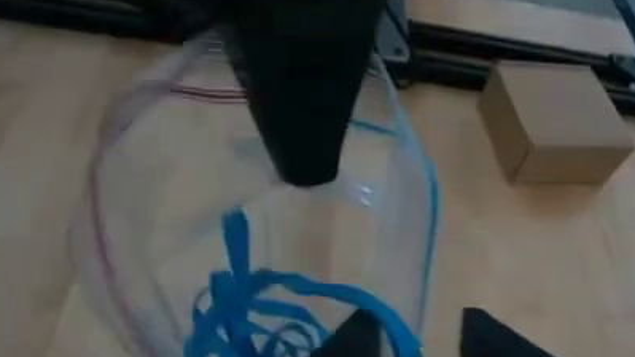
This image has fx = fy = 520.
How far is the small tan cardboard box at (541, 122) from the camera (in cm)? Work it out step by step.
Physical size ≈ 12.3 cm
Opposite edges: (484, 122), (623, 122)
Size in pixels = 623 - 484 = 139 px
Distance from the camera = focal length · physical size / size in pixels = 520 · 12.3 / 139 = 46.0 cm
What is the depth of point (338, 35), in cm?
12.4
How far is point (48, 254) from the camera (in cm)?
35.1
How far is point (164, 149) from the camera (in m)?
0.414
